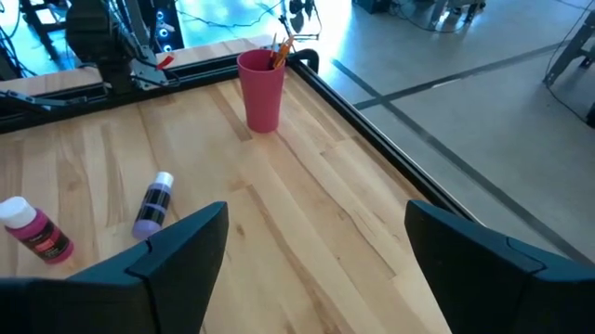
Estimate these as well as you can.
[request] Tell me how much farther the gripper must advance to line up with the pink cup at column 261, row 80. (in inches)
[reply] 15 in
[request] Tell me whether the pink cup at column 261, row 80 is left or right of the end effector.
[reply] Left
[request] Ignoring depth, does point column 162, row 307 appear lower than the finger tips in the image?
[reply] Yes
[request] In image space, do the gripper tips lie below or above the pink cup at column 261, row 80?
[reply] Below
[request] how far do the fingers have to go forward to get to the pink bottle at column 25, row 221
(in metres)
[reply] 0.18 m
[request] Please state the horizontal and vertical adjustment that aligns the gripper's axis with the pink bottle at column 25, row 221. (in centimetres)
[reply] Left by 30 cm, down by 11 cm
